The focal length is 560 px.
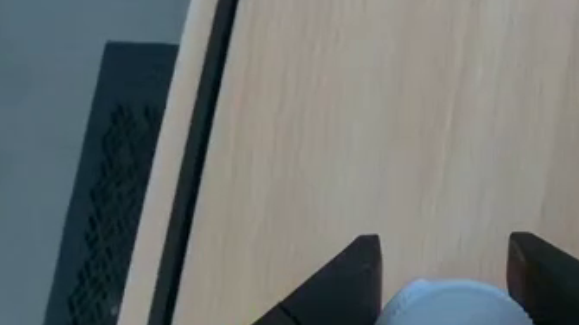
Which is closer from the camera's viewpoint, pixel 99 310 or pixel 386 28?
pixel 386 28

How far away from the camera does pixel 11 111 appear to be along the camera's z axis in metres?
1.446

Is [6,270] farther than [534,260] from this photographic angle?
Yes

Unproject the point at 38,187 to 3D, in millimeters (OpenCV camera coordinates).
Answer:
(-552, 56, 1376)

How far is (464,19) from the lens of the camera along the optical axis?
177mm

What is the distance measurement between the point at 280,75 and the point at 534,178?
0.300ft

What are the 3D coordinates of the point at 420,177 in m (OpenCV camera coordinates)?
(0.041, 0.005, 0.172)

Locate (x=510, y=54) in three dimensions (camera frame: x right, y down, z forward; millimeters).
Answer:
(70, -35, 169)

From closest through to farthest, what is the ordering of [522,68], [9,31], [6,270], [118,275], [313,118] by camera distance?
[522,68], [313,118], [118,275], [6,270], [9,31]

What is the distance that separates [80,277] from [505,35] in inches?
20.81

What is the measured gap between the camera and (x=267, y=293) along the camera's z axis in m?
0.183

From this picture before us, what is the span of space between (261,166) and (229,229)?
2.3 cm

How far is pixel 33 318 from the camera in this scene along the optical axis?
4.316 feet

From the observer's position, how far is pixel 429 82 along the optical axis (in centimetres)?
17.7

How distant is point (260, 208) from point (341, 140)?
0.114 ft

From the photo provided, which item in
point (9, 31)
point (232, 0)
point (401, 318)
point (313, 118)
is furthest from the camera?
point (9, 31)

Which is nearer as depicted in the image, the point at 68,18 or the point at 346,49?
the point at 346,49

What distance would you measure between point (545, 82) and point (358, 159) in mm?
64

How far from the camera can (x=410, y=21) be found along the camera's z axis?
183mm

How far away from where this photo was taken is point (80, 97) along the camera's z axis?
1.385 metres

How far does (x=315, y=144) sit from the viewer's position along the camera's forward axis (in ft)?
0.613

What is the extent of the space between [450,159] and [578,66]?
0.049 metres

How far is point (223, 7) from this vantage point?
0.786ft
